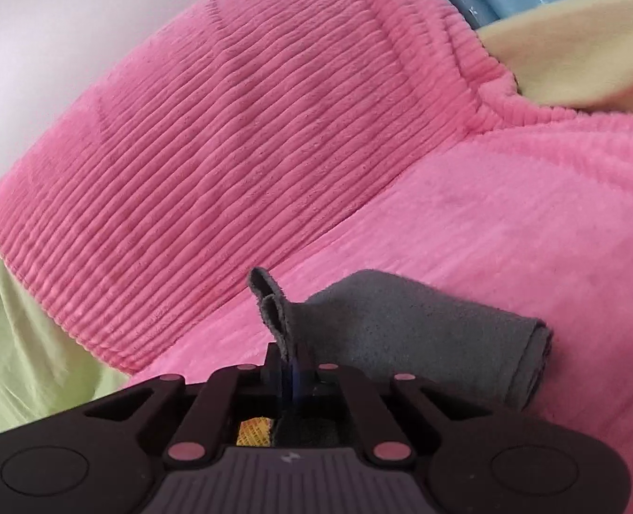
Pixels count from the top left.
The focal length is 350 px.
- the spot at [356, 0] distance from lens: 0.435 metres
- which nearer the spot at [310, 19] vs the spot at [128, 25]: The spot at [310, 19]
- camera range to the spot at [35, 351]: 0.511 metres
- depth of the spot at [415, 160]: 0.524 metres
